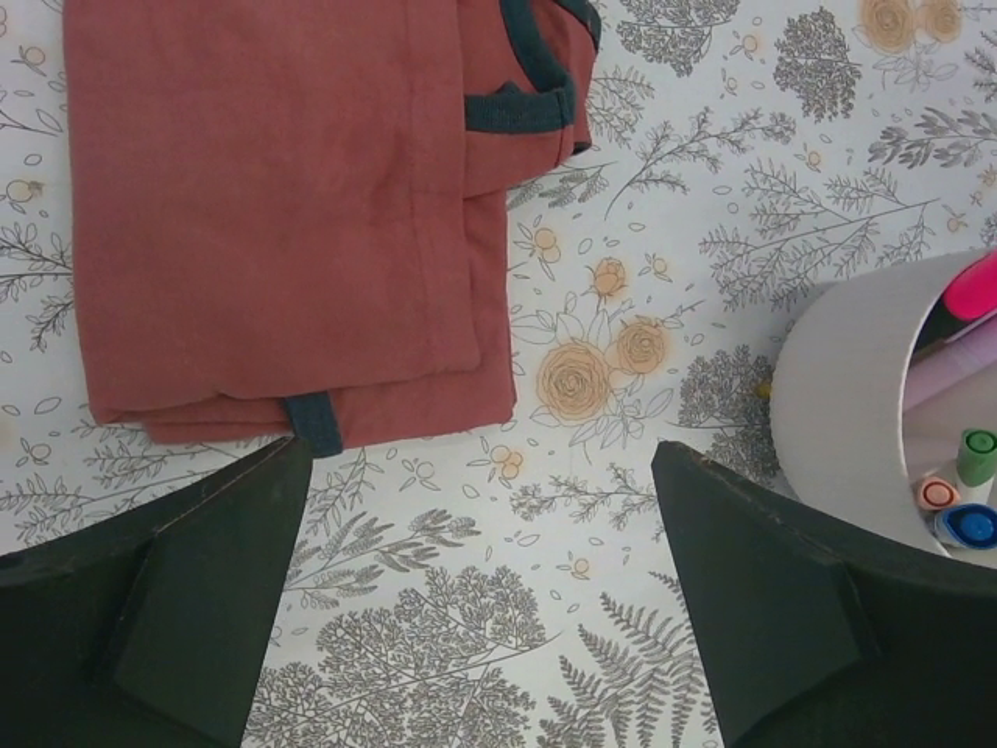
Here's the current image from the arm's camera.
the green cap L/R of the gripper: Right
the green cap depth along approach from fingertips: 0.040 metres
